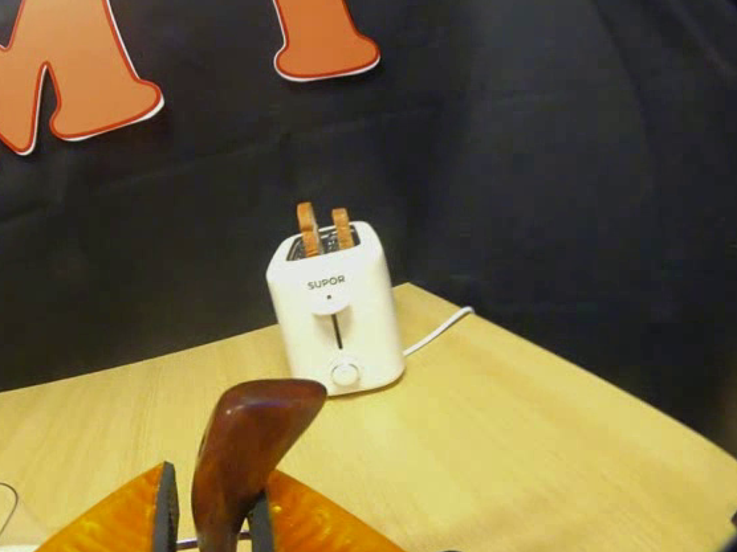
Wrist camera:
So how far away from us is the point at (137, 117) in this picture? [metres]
0.466 m or so.

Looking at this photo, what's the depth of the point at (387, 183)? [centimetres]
The point at (387, 183) sits about 65.0 cm away.

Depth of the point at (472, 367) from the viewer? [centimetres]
The depth is 50.1 cm.

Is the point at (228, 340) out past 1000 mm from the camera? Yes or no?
No.

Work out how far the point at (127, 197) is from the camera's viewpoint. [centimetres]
Its depth is about 50.3 cm.

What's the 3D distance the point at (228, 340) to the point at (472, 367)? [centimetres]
Roughly 38.5 cm in a straight line.

